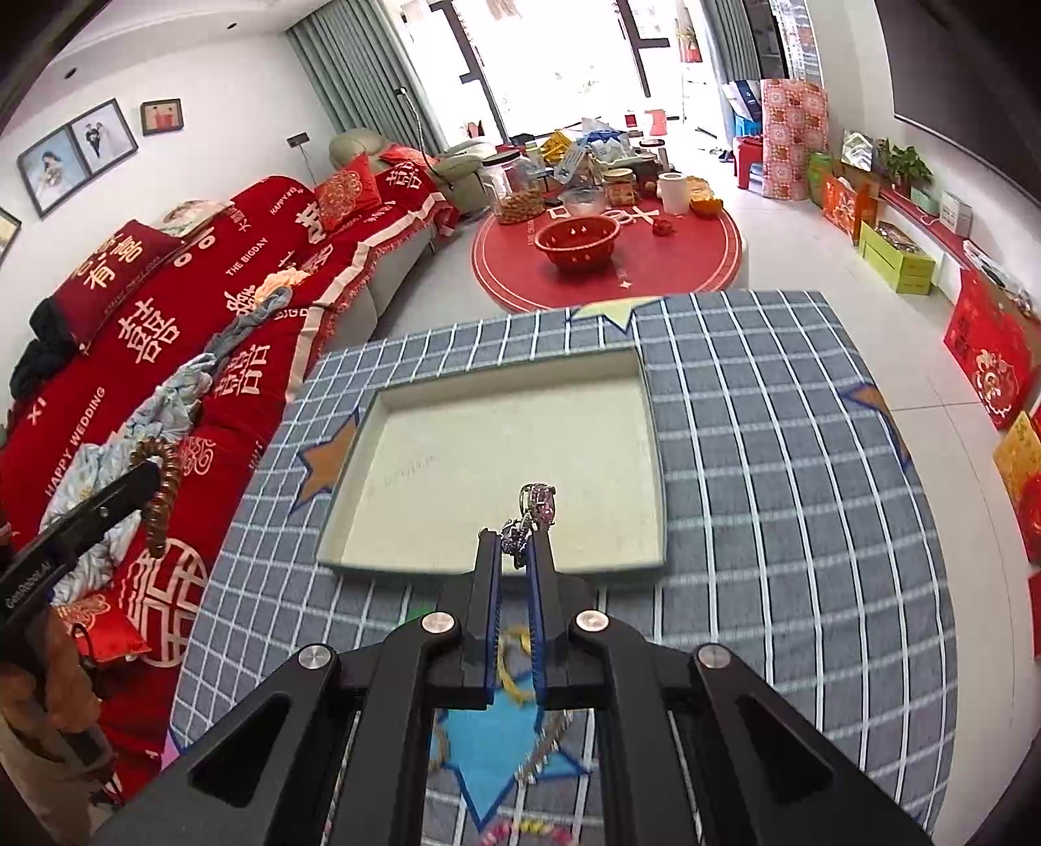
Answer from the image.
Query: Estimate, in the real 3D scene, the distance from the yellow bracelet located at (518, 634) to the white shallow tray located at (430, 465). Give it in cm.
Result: 18.6
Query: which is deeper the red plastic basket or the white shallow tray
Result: red plastic basket
